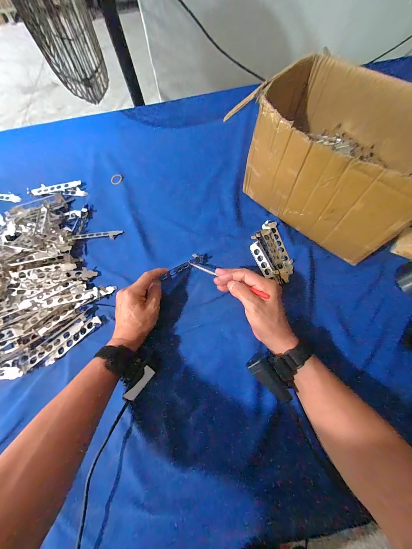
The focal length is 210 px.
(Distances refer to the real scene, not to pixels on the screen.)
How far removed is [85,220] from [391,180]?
0.57 metres

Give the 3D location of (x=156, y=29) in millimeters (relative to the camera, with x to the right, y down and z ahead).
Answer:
(-170, -843, 725)

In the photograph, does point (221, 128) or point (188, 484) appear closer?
point (188, 484)

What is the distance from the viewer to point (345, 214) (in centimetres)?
34.4

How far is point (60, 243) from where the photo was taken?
45.7 cm

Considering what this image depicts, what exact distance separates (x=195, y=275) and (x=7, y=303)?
361 millimetres

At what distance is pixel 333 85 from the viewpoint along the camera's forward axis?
0.39m

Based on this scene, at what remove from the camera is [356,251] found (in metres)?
0.38

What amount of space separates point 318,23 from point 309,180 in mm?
855

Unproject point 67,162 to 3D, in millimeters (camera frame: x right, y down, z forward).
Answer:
(-391, -317, 594)

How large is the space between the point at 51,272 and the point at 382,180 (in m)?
0.58

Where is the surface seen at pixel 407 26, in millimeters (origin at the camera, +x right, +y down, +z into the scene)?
(777, -958, 813)

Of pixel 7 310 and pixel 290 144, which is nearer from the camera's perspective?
pixel 290 144

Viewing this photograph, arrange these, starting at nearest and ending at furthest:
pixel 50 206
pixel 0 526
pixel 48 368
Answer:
pixel 0 526, pixel 48 368, pixel 50 206

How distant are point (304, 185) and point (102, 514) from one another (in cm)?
58.1

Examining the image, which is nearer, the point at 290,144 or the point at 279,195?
the point at 290,144

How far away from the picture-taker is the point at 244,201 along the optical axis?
0.49 meters

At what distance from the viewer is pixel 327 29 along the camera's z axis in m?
0.74

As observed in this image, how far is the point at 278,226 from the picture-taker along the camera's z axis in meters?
0.45

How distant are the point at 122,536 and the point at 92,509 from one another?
0.06 metres

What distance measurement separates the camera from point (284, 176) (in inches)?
14.20

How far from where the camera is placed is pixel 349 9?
2.283 feet

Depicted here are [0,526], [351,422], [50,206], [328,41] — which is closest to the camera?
[0,526]
